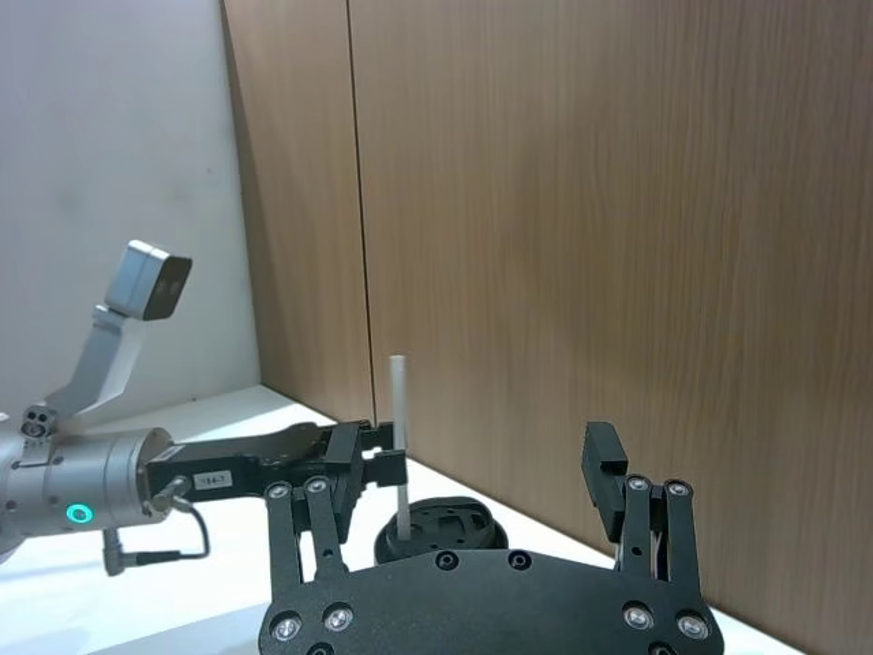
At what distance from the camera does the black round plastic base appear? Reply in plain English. It's 35.6 centimetres away.
